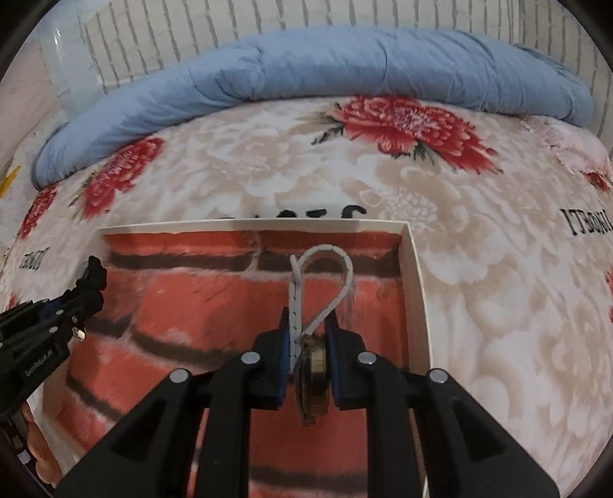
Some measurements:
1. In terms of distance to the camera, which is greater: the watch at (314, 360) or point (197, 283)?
point (197, 283)
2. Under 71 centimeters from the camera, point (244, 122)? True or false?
True
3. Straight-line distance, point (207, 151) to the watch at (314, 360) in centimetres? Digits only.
33.6
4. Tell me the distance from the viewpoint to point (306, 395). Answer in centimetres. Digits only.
8.4
